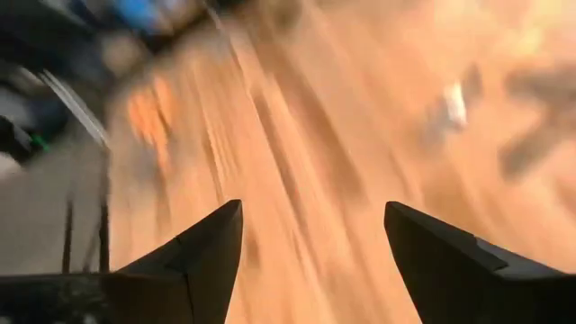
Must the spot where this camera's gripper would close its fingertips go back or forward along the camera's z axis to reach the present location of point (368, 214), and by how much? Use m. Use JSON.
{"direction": "forward", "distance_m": 0.195}

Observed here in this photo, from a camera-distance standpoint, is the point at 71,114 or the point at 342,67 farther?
the point at 71,114

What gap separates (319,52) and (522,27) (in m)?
0.233

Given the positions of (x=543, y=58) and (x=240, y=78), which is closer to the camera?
(x=543, y=58)

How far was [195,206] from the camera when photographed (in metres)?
0.411

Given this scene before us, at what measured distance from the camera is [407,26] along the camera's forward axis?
36.5 cm

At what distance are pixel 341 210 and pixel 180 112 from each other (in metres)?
0.341

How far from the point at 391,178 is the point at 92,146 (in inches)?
22.72

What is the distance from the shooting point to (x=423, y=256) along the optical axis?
0.081 m

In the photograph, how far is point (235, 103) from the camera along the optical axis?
1.485ft

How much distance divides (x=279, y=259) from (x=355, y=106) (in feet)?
0.663

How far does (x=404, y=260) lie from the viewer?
3.57 inches

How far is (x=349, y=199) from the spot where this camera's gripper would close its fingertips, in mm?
217

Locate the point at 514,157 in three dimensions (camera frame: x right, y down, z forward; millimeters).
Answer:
(203, -4, 266)

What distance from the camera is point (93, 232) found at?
1.675 feet

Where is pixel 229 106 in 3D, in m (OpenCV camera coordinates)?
(-0.101, -0.086, 0.455)

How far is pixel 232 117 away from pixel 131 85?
0.970 feet

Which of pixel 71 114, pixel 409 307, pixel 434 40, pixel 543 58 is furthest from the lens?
pixel 71 114

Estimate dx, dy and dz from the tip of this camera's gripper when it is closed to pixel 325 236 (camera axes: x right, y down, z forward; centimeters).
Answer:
(2.4, 6.2, 20.6)

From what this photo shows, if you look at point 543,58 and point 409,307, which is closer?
point 409,307

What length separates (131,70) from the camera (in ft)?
1.935

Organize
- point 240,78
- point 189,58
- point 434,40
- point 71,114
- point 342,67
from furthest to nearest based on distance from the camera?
1. point 71,114
2. point 189,58
3. point 240,78
4. point 342,67
5. point 434,40

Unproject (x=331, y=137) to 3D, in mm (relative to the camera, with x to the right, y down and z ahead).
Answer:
(46, -30, 356)

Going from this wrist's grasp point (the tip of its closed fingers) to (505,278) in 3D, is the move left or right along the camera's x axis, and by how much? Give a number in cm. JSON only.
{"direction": "right", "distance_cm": 3.1}

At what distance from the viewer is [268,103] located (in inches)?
16.58

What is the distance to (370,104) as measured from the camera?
1.145 feet

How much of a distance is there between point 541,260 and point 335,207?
180 millimetres
